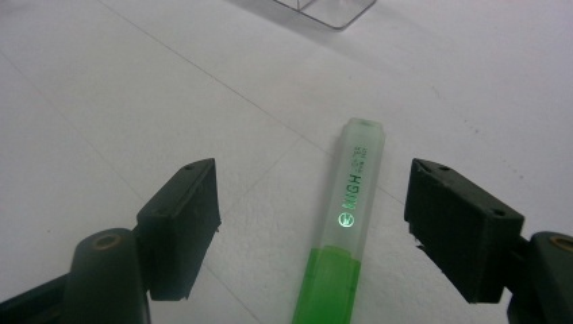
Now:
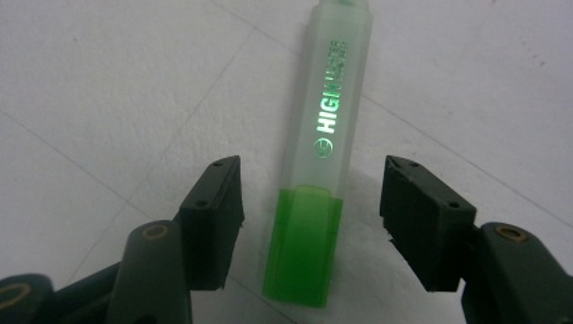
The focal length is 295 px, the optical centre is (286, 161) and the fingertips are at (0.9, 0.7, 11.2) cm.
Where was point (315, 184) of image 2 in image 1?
[339, 246]
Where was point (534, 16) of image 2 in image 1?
[508, 144]
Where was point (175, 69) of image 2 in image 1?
[241, 158]
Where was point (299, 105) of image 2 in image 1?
[330, 188]
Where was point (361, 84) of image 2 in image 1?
[376, 178]
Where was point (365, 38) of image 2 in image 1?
[380, 147]
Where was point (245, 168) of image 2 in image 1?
[284, 233]
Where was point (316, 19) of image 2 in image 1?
[345, 133]
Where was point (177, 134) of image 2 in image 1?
[236, 202]
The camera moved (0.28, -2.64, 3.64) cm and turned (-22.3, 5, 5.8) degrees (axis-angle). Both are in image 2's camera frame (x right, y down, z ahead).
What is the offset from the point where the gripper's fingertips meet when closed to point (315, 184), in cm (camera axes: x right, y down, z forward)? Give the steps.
Same point in image 1: (339, 246)
Lens distortion: small
Without the rotation = (339, 246) rotated by (22.3, -5, -5.8) degrees = (314, 124)
Disparity in y = 124 - 184 = -60 px
Pixels from centre = 124 - 161 = -37 px
Depth = (focal length × move down - pixels from centre × move ahead) / disparity = (295 × (-2.64) - (-37) × 3.64) / (-60) = (-778.8 - (-134.68)) / (-60) = -644.12 / (-60) = 10.7 cm
Right of the camera = (x - centre x) × depth / focal length = (315 - 286) × 10.7 / 295 = 1.1 cm
Down from the camera = (y - centre y) × depth / focal length = (184 - 161) × 10.7 / 295 = 0.8 cm
From the fingertips = (right, down, depth) - fingertips = (1.1, 0.8, 10.7) - (0.9, 0.7, 11.2) = (0.2, 0.1, -0.5) cm
Would the fingertips close on that exact spot? yes
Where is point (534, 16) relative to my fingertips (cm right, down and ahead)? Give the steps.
Same point in image 1: (508, 144)
Lens distortion: small
Without the rotation = (508, 144) rotated by (22.3, -5, -5.8) degrees = (484, 1)
Disparity in x = 484 - 534 = -50 px
Pixels from centre = 484 - 286 = 198 px
Depth = (focal length × move right - pixels from centre × move ahead) / disparity = (295 × 0.28 - 198 × 3.64) / (-50) = (82.6 - 720.72) / (-50) = -638.12 / (-50) = 12.8 cm
Right of the camera = (x - centre x) × depth / focal length = (534 - 286) × 12.8 / 295 = 10.8 cm
Down from the camera = (y - centre y) × depth / focal length = (16 - 161) × 12.8 / 295 = -6.3 cm
From the fingertips = (right, down, depth) - fingertips = (10.8, -6.3, 12.8) - (0.9, 0.7, 11.2) = (9.9, -7.0, 1.6) cm
Would the fingertips close on that exact spot? no
